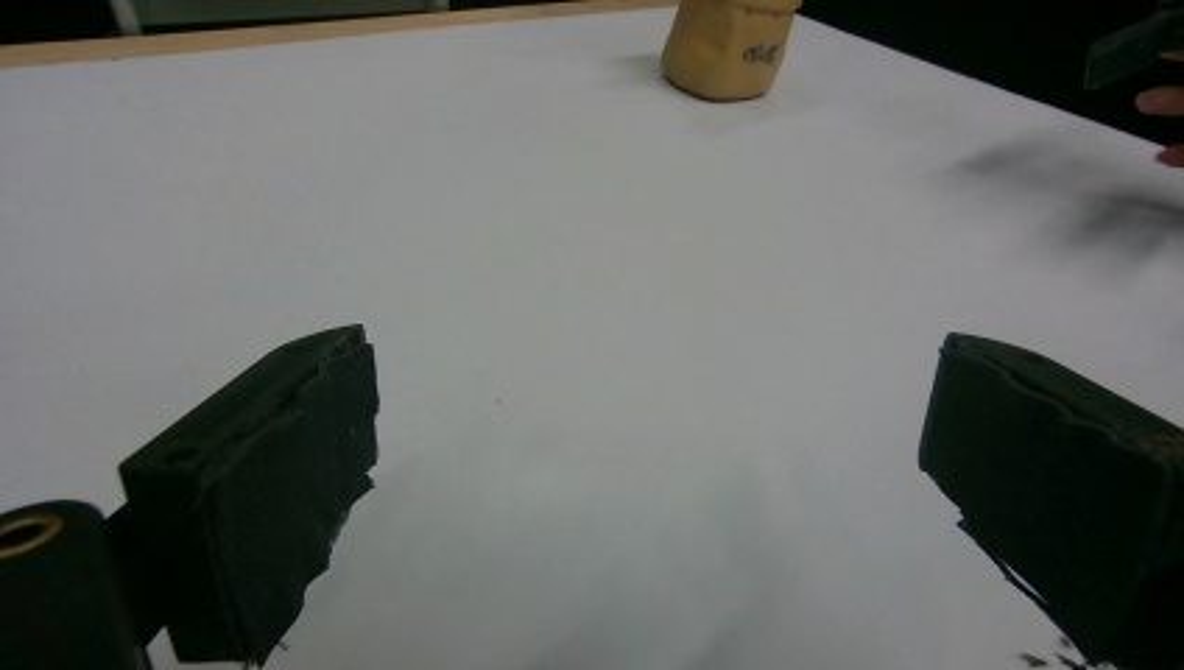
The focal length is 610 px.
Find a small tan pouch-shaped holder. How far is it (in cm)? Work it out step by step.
Pixel: (730, 34)
Endpoints: (666, 50), (783, 50)
Apparent span = 783 - 666 = 117 px
Real span ≈ 7.9 cm
Distance from the camera = focal length * real span / apparent span = 610 * 7.9 / 117 = 41.2 cm
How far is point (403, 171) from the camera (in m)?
0.286
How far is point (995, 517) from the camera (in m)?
0.078
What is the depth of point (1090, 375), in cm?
24.3
